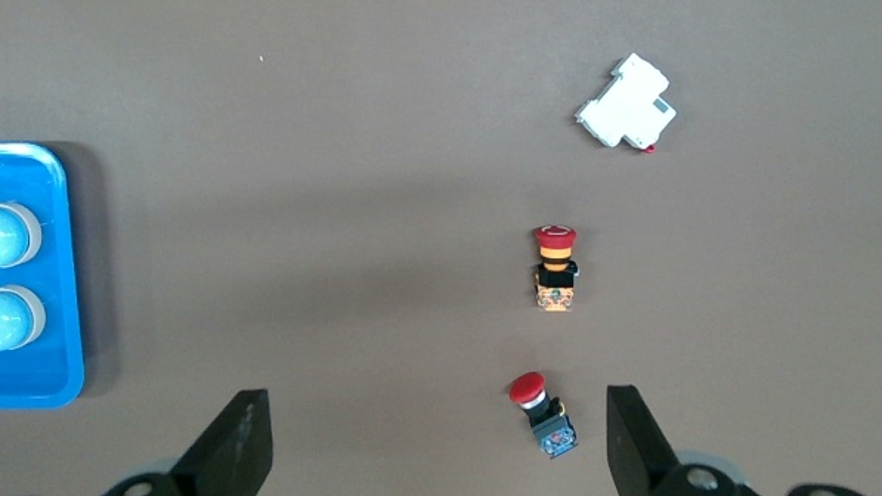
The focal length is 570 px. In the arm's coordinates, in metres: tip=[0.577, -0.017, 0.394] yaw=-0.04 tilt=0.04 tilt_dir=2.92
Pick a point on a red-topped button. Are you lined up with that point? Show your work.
Red-topped button: at (526, 387)
Going straight down, the gripper lands at: (478, 206)
Gap right in the picture ≈ 0.046 m
Gap up in the picture ≈ -0.177 m
Picture right, in the arm's axes = (cos(yaw), sin(yaw)) = (cos(-0.04), sin(-0.04)) = (0.999, -0.040)
Picture up, in the arm's axes = (-sin(yaw), cos(yaw)) = (0.040, 0.999)
Move = gap right × picture right + gap up × picture up = 0.046 × (0.999, -0.040) + (-0.177) × (0.040, 0.999) = (0.039, -0.179) m
Target = tip + move = (0.577, -0.017) + (0.039, -0.179) = (0.616, -0.196) m
Distance to move = √(0.039² + (-0.179)²) = 0.183 m
Lined up (within 0.02 m)? 0.183 ≥ 0.02, so no
